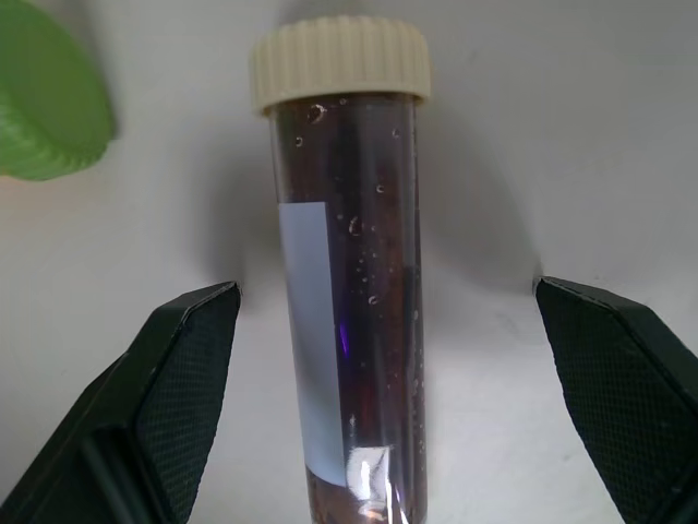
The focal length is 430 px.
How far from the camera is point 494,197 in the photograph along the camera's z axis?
10.1cm

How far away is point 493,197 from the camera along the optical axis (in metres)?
0.101

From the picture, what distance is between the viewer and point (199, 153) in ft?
0.337

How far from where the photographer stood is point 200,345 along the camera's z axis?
7.6 cm

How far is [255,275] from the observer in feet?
0.349

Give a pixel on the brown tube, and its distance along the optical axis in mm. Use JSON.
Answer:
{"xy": [349, 306], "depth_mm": 81}

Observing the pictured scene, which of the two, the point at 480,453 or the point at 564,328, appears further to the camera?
the point at 480,453

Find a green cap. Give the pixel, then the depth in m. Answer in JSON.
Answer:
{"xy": [44, 98], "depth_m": 0.084}

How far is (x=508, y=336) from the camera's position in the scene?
10.6 centimetres

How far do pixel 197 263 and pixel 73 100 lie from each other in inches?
1.70

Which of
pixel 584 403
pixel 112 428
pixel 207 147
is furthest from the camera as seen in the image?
pixel 207 147

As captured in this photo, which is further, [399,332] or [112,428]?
[399,332]

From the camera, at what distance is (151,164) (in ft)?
0.343

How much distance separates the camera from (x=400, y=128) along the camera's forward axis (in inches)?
3.06

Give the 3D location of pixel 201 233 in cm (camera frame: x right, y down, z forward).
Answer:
(-3.5, -0.7, 10.6)

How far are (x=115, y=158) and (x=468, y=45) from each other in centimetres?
8.6

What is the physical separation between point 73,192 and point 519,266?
0.110 meters

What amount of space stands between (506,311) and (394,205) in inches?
1.80

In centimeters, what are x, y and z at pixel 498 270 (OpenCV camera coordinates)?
(3.7, 0.2, 10.4)
